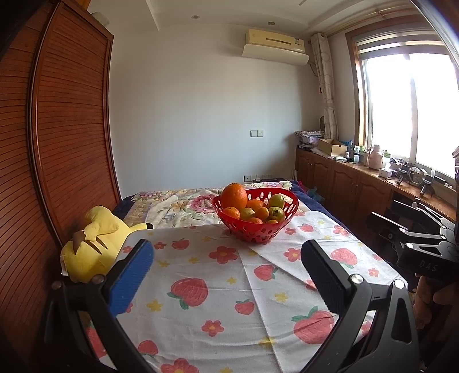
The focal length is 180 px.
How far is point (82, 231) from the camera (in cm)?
46.4
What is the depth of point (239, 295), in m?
0.291
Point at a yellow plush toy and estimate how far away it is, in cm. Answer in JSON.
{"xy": [91, 253], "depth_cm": 43.6}
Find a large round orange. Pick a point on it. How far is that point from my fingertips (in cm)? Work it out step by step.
Where the fingertips would meet: at (227, 236), depth ≈ 13.1 cm
Large round orange: at (233, 196), depth ≈ 47.4 cm
Forward = object depth − fingertip depth = 47.4 − 13.1 = 34.3 cm
Right of the fingertips ≈ 1.5 cm
Down from the fingertips ≈ -2.0 cm
Total distance = √(forward² + right² + down²) = √(34.3² + 1.5² + (-2.0)²) = 34.4 cm
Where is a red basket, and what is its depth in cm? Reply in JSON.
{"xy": [249, 232], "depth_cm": 40.5}
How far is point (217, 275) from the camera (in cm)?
34.3
